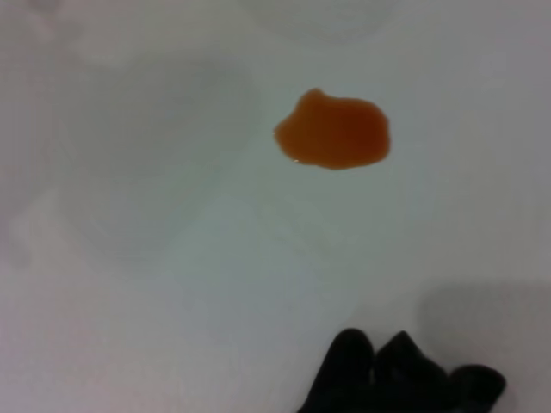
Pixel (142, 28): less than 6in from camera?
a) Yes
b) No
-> b
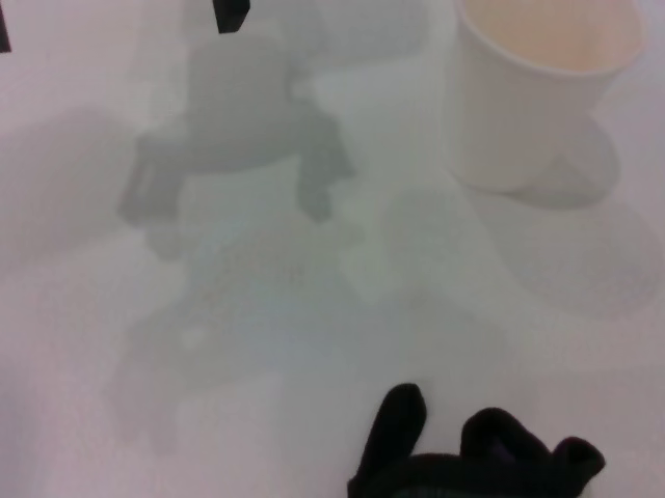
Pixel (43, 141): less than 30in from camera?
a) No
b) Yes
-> b
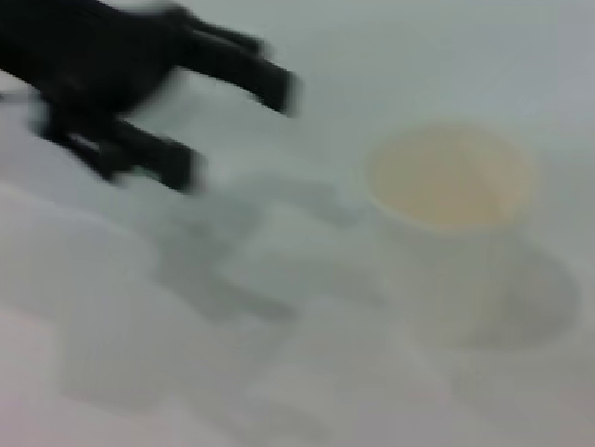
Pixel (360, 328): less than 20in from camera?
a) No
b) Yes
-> b
